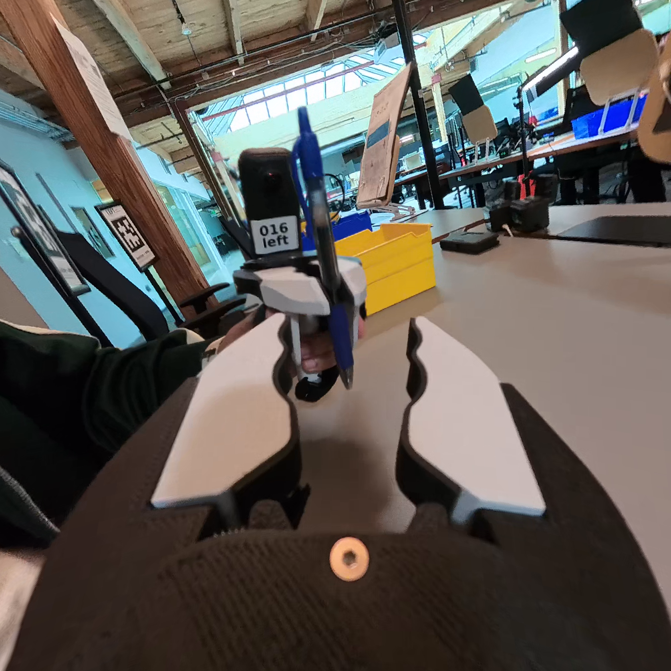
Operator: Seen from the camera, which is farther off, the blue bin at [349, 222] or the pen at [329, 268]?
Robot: the blue bin
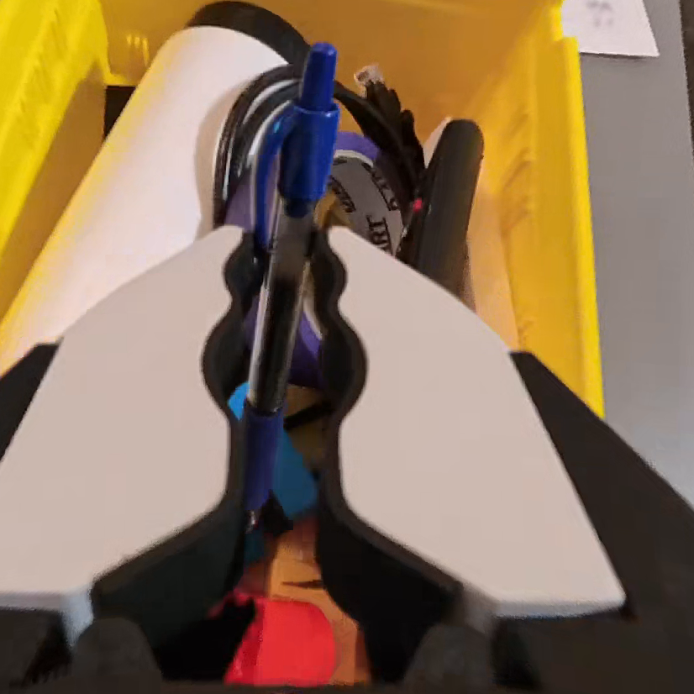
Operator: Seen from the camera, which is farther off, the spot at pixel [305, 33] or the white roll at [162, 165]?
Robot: the spot at pixel [305, 33]
